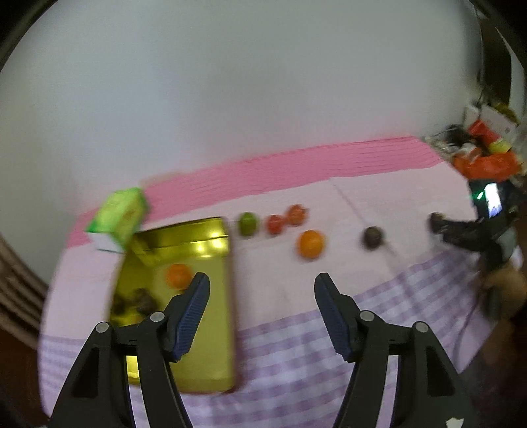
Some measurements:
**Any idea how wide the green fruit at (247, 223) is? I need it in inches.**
About 1.3 in.

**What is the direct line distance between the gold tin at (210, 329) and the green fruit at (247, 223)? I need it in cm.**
My estimate is 16.0 cm.

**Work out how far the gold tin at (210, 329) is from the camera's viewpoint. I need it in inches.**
I'd say 8.8 in.

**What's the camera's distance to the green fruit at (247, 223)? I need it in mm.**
That's 304 mm.

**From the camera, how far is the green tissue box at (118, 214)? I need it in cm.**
That's 31.2 cm.

